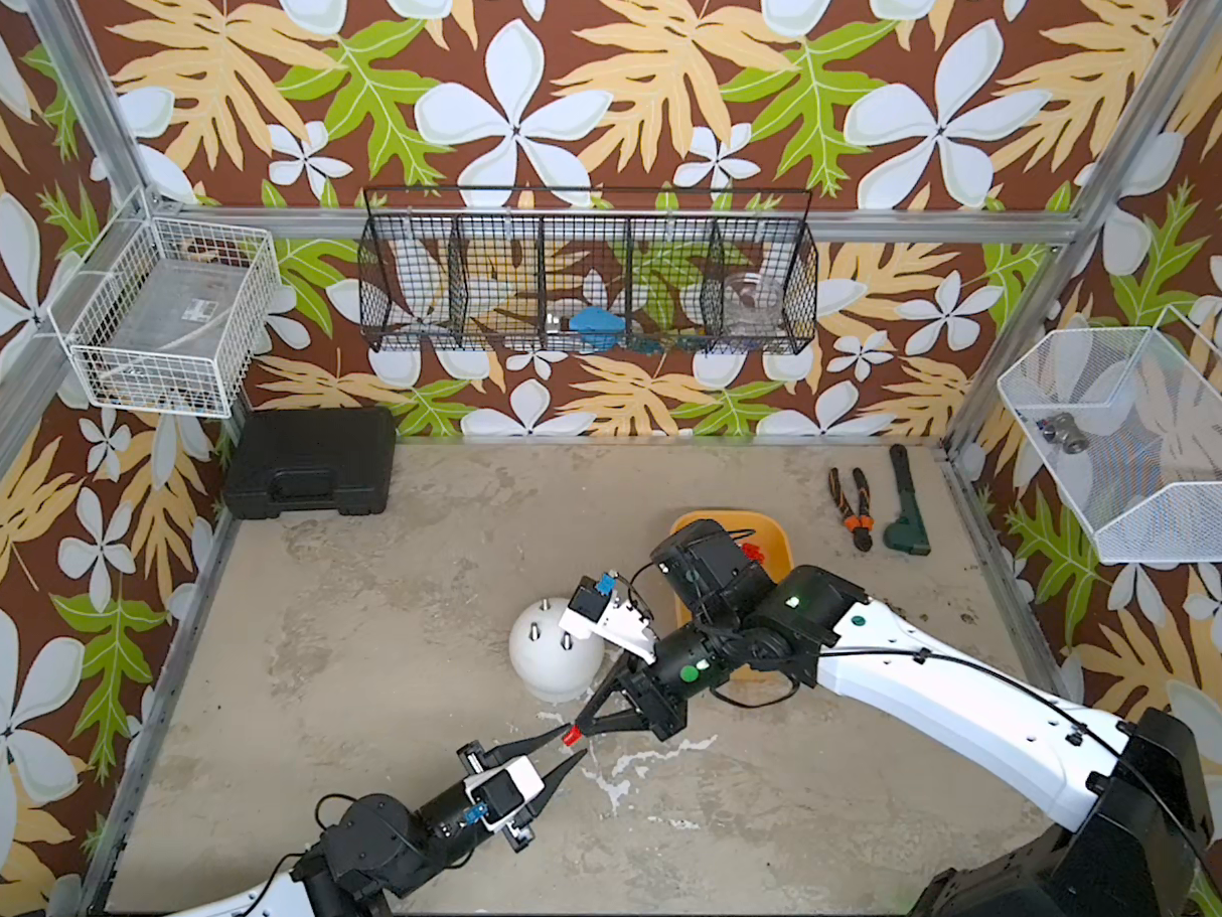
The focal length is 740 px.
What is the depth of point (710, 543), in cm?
60.1
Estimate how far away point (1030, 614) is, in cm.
108.2
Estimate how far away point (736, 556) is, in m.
0.611
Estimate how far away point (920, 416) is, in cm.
123.0
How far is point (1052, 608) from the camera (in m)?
1.038
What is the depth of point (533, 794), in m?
0.590
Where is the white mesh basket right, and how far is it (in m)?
(1099, 405), 0.916 m
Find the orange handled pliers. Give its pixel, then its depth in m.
(861, 524), 1.107 m
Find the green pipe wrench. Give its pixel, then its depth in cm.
(908, 532), 110.2 cm
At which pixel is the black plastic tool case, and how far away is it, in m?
(319, 460), 1.206 m
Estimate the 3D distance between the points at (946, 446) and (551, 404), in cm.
67.8
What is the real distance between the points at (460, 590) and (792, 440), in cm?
63.1
